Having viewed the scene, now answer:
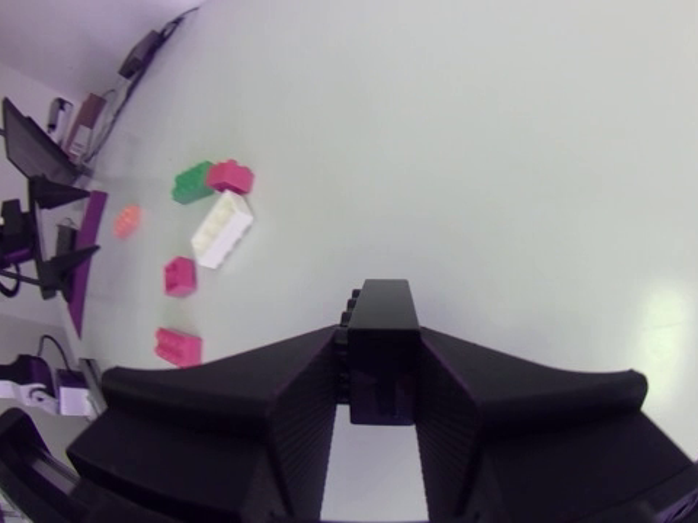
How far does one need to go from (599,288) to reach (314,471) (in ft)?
0.505

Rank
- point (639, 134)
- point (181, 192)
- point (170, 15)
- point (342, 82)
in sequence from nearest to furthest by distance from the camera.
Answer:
point (639, 134), point (342, 82), point (181, 192), point (170, 15)

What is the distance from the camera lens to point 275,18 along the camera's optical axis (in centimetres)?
36.3

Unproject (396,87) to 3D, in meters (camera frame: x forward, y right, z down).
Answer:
(0.225, 0.034, -0.132)

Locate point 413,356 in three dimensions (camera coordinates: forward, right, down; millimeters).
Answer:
(99, 20, 30)

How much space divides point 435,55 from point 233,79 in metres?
0.280

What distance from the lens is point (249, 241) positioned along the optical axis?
273mm

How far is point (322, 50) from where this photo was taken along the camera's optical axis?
285mm

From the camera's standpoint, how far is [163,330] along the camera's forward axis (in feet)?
0.972

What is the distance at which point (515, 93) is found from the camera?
0.175 metres

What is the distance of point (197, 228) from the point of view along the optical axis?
1.068ft

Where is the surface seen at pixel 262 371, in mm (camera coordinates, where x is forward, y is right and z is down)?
(66, -19, 23)

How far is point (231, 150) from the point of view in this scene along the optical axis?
0.322 metres

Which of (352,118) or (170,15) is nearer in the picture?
(352,118)

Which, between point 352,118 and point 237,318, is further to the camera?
point 237,318

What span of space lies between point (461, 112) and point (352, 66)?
12.1 centimetres

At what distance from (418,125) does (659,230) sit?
6.62 inches

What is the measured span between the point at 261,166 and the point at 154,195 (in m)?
0.239

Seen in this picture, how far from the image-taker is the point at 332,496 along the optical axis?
0.620ft

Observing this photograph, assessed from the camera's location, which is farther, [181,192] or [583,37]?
[181,192]

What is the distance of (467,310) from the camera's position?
170 mm

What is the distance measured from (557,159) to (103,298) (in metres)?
0.671

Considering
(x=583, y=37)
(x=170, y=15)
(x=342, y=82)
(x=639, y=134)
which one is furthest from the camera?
(x=170, y=15)
